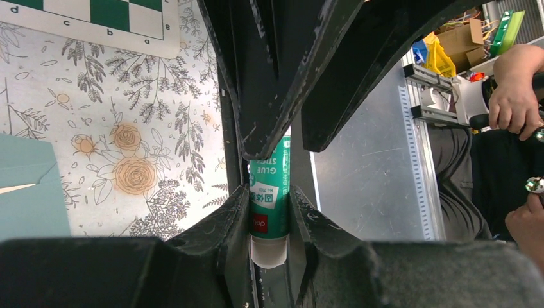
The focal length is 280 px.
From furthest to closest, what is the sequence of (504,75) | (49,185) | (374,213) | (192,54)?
(504,75)
(374,213)
(192,54)
(49,185)

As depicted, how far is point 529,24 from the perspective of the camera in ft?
9.138

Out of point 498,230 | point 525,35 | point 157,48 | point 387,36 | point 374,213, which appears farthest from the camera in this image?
point 525,35

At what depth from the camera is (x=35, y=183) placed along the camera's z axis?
0.780 feet

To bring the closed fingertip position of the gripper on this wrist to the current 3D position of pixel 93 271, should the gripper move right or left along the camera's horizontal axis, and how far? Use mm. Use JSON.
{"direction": "left", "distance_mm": 18}

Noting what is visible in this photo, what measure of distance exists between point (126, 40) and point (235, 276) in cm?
31.2

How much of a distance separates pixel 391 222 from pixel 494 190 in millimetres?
570

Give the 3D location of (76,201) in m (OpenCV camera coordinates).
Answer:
(-0.184, 0.041, 0.254)

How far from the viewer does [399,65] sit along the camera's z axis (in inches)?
27.61

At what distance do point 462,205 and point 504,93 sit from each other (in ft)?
1.126

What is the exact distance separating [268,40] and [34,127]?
0.256 m

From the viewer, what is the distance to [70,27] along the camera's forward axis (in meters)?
0.273

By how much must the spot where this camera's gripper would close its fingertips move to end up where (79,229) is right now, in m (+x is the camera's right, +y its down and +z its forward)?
(-0.177, 0.048, 0.103)

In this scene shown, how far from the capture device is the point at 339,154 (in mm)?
494

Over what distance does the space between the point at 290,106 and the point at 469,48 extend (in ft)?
10.704

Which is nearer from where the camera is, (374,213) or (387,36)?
(387,36)

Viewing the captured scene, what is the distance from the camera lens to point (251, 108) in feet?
0.374

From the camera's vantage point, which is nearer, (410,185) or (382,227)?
(382,227)

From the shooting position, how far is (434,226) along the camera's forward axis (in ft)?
2.230

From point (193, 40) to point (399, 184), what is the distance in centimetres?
50.6

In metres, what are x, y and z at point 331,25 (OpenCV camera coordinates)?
(0.018, -0.041, 0.086)

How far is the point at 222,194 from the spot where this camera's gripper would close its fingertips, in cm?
20.8

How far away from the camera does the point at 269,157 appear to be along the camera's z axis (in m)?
0.118

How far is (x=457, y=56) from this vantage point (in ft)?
8.766

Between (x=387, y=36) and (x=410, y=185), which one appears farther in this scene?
(x=410, y=185)

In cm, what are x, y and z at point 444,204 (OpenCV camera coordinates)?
(49.5, 13.7, 79.2)

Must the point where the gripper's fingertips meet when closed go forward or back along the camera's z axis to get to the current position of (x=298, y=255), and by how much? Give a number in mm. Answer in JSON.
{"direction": "back", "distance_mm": 52}
